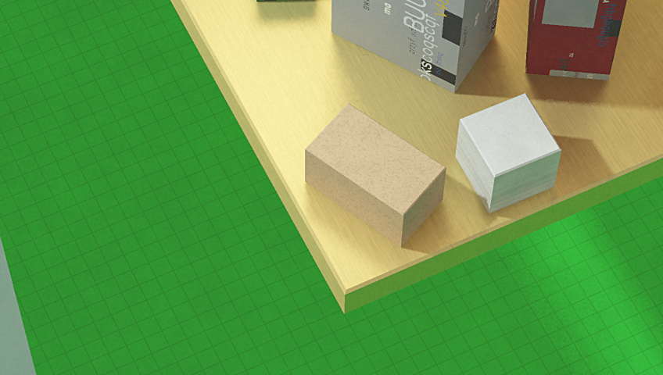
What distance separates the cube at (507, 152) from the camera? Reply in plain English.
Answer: It's roughly 128 centimeters from the lens.
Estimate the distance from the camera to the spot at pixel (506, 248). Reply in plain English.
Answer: Its depth is about 222 centimeters.
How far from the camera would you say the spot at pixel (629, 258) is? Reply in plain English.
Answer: It's 222 centimeters away.
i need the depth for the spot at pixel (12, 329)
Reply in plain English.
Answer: Roughly 110 centimeters.
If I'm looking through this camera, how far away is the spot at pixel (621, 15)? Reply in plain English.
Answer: Close to 130 centimeters.
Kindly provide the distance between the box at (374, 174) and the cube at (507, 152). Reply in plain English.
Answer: That's roughly 8 centimeters.
